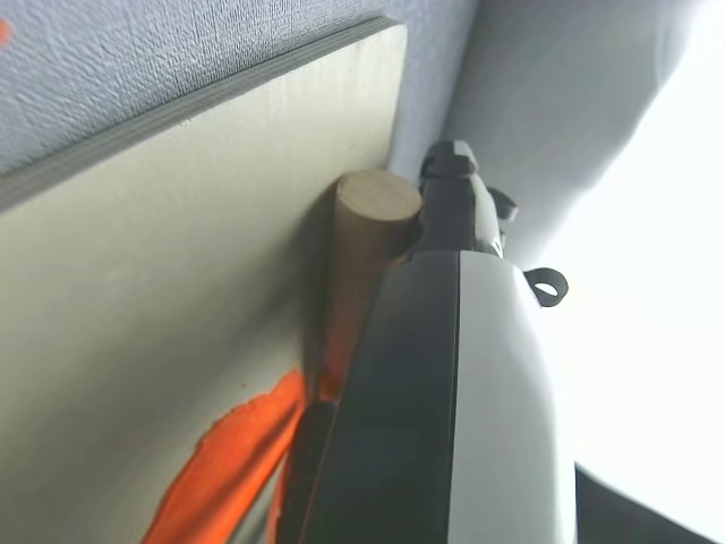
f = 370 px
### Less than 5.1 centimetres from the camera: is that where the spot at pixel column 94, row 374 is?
no

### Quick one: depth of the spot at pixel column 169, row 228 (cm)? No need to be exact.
7 centimetres

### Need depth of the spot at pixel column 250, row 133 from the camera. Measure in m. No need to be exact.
0.07 metres

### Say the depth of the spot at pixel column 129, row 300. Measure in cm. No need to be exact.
7 centimetres

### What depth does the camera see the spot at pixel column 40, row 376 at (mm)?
55 millimetres

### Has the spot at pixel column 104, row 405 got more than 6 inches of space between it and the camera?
no

